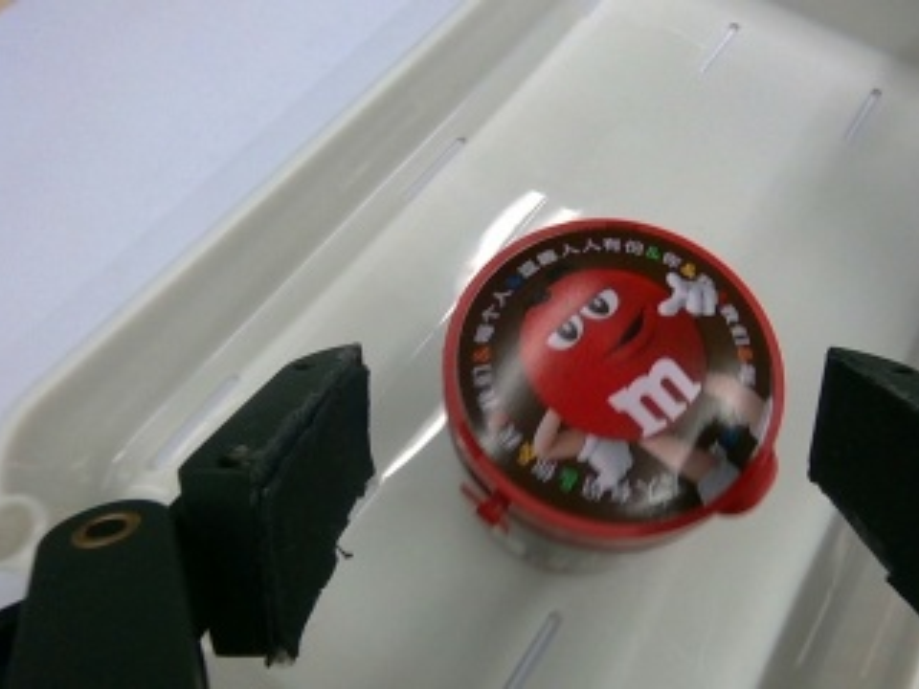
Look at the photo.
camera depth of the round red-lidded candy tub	11.3 cm
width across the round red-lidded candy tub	6.5 cm
